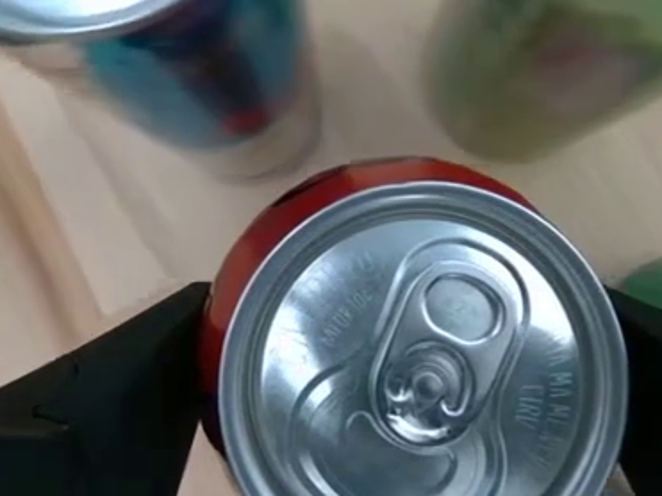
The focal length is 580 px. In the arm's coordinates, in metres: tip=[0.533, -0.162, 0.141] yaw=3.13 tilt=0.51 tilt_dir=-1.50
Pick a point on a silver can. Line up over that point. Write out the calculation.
Silver can: pixel (423, 368)
Spot straight below the gripper: (404, 299)
Offset right in the image ~ 0.000 m
Offset up in the image ~ -0.008 m
Image right, in the arm's axes = (cos(yaw), sin(yaw)) = (cos(3.13), sin(3.13)) = (-1.000, 0.012)
Image up, in the arm's axes = (-sin(yaw), cos(yaw)) = (-0.012, -1.000)
Move = offset right * image right + offset up * image up = 0.000 * (-1.000, 0.012) + (-0.008) * (-0.012, -1.000) = (0.000, 0.008) m
New position = tip + move = (0.533, -0.162) + (0.000, 0.008) = (0.533, -0.154) m
Length of the move = sqrt(0.000**2 + 0.008**2) = 0.008 m
Lined up to begin with (within 0.02 m)? 0.008 < 0.02, so yes
